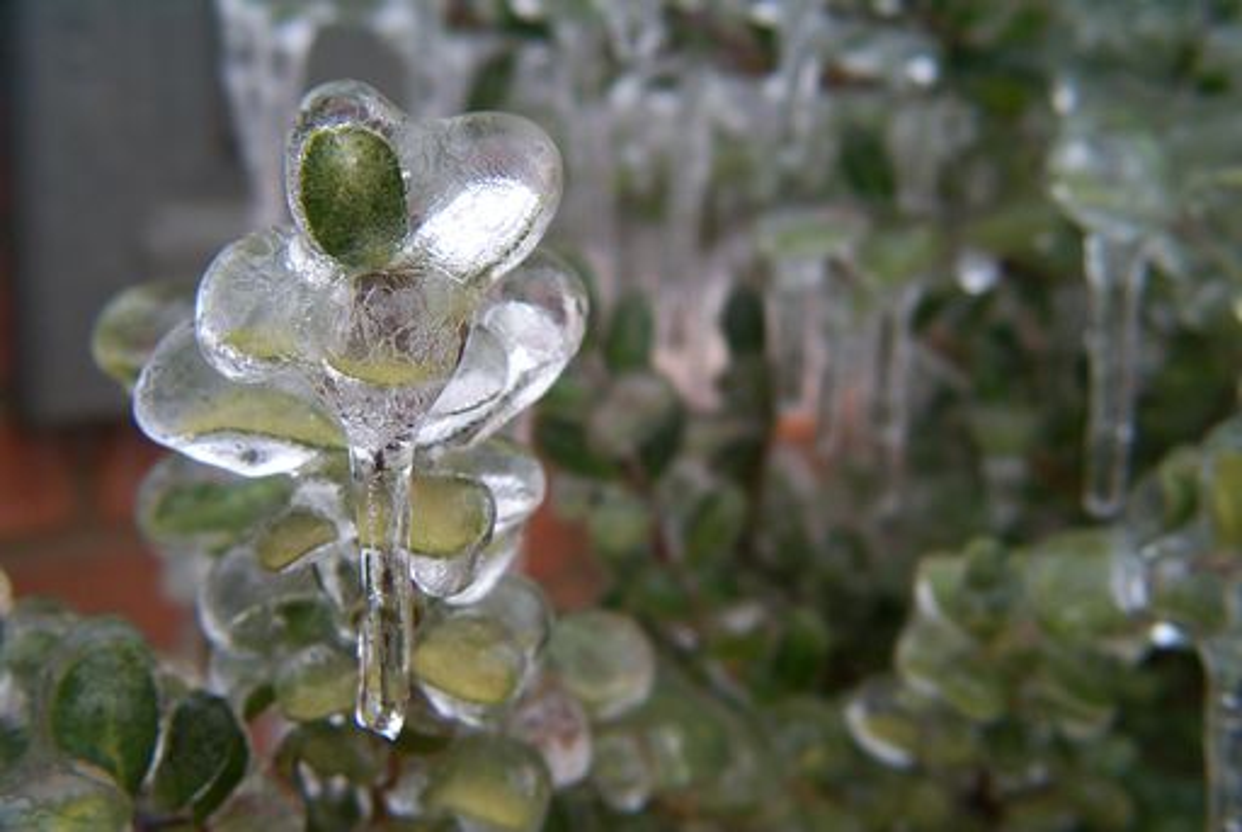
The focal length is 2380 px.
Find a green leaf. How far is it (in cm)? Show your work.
Location: (107, 704)
Endpoints: (95, 624), (122, 787)
Size in pixels = √((122 - 95)² + (787 - 624)²) = 165 px
True size ≈ 1.7 cm
Distance from the camera = focal length · true size / size in pixels = 2380 · 1.7 / 165 = 24.5 cm
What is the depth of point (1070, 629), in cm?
32.0
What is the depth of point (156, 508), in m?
0.284
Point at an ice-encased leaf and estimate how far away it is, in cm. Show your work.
Location: (229, 413)
Endpoints: (139, 379), (335, 449)
Size in pixels = √((335 - 139)² + (449 - 379)²) = 208 px
True size ≈ 2.1 cm
Distance from the camera = focal length · true size / size in pixels = 2380 · 2.1 / 208 = 24.0 cm
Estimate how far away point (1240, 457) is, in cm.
29.9
